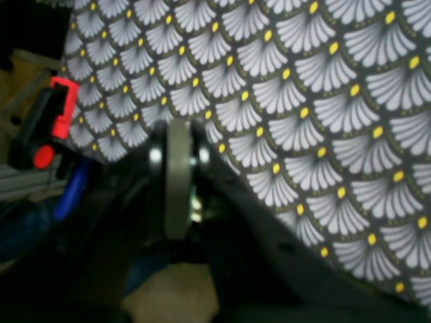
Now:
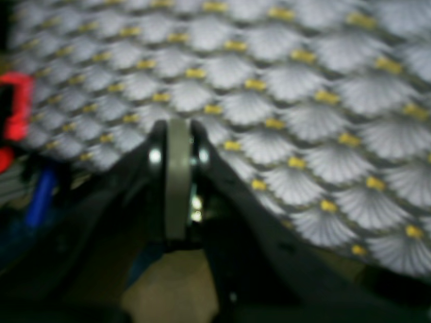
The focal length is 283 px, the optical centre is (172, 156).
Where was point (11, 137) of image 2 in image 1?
[59, 135]
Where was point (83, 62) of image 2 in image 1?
[139, 72]
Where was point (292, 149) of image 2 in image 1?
[341, 178]
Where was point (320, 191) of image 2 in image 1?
[365, 222]
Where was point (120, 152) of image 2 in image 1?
hidden
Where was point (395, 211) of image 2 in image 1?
out of view
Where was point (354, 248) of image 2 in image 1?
[394, 282]
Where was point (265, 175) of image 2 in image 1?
[310, 200]
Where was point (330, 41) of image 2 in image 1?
[390, 80]
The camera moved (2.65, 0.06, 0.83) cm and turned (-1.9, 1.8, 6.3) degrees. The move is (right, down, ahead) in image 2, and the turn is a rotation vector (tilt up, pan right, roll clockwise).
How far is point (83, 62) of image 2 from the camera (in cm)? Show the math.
In image 1: (139, 72)
Lens distortion: small
Corrected for the turn = (139, 72) rotated by (1.9, -1.8, -6.3) degrees = (120, 66)
Disparity in x = 120 - 83 = 37 px
Pixels from centre = 120 - 172 = -52 px
Depth = (focal length * move right - pixels from centre * move ahead) / disparity = (283 * 2.65 - (-52) * 0.83) / 37 = (749.95 - (-43.16)) / 37 = 793.11 / 37 = 21.4 cm
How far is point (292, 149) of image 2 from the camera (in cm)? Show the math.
In image 1: (341, 178)
Lens distortion: small
Corrected for the turn = (341, 178) rotated by (1.9, -1.8, -6.3) degrees = (330, 150)
Disparity in x = 330 - 292 = 38 px
Pixels from centre = 330 - 172 = 158 px
Depth = (focal length * move right - pixels from centre * move ahead) / disparity = (283 * 2.65 - 158 * 0.83) / 38 = (749.95 - 131.14) / 38 = 618.81 / 38 = 16.3 cm
